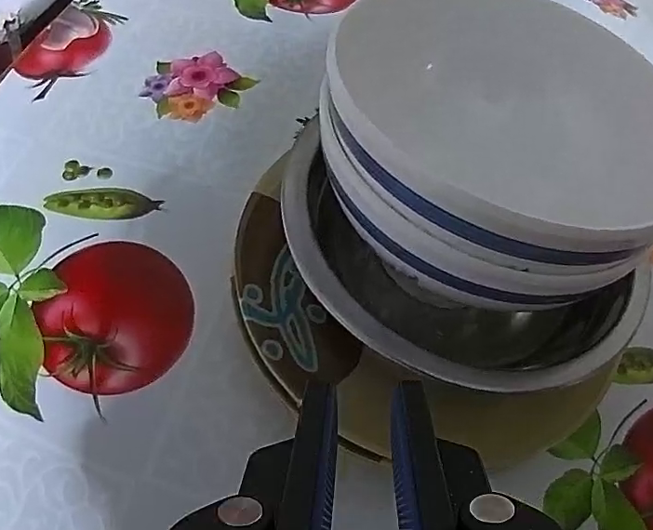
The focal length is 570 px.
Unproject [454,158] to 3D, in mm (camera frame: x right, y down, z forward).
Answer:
(28, -23, 122)

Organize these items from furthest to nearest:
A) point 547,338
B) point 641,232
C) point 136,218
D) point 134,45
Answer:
point 134,45, point 136,218, point 547,338, point 641,232

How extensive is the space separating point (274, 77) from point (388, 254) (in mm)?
182

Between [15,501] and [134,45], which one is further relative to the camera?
[134,45]

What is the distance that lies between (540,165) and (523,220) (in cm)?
2.1

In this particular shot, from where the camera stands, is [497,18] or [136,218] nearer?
[497,18]

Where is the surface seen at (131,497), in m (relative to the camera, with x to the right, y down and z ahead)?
(-0.067, 0.079, 0.176)

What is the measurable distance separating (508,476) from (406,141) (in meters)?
0.14

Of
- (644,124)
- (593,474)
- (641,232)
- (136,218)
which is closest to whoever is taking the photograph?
(641,232)

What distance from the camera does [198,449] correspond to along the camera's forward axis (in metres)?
0.19

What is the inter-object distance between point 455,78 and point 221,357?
0.419ft

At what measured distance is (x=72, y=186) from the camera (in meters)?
0.24

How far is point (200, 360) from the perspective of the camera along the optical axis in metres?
0.21

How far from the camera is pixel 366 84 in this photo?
0.14m

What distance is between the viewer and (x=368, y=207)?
0.14 meters

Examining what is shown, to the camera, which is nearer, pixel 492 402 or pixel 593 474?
pixel 492 402

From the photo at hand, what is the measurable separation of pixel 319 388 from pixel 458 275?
0.04m

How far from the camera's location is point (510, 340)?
164mm

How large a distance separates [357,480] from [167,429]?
0.07 meters

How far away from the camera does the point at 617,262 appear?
0.412ft

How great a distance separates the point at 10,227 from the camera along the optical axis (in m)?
0.23

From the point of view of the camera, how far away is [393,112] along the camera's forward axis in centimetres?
12.9

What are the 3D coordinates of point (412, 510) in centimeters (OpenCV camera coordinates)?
(1.3, 3.7, 8.1)
